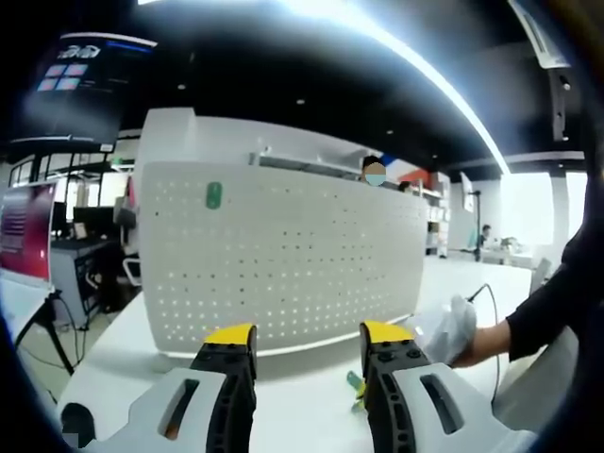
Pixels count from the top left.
Can you measure point (275,184) to point (465,241)? (Unit: centimeters) Answer in JSON.
Answer:
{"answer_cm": 538.2}
Give me the depth of point (166,197). (Unit: centimeters) Answer in JSON.
Answer:
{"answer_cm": 27.3}
Which object lies further away from the lens, point (214,218) or point (465,241)? Answer in JSON.
Answer:
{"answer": "point (465,241)"}
Q: distance between point (214,218) and point (358,297)? (Unit: centimeters) Answer in JSON.
Answer:
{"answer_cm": 35.2}
I'm wondering how far point (166,197) is from point (406,340). (Unit: centimeters) Answer in JSON.
Answer:
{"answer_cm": 35.8}
